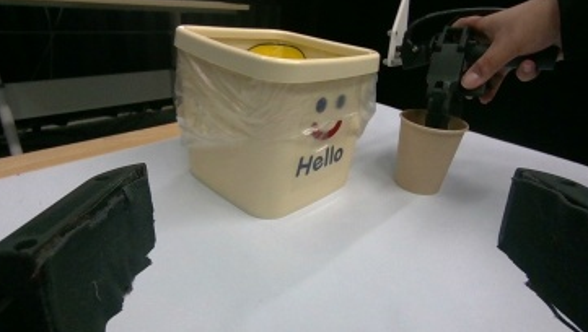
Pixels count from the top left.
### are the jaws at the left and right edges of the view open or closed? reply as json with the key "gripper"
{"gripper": "open"}

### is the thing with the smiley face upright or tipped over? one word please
upright

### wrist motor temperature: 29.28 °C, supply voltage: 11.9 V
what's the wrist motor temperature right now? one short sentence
the wrist motor is at 29.28 °C.

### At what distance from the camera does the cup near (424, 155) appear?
0.378 m

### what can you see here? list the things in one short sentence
there's a cream bin with a plastic liner, a brown paper cup, a hand holding a black device, a white tabletop and two dark gripper jaws.

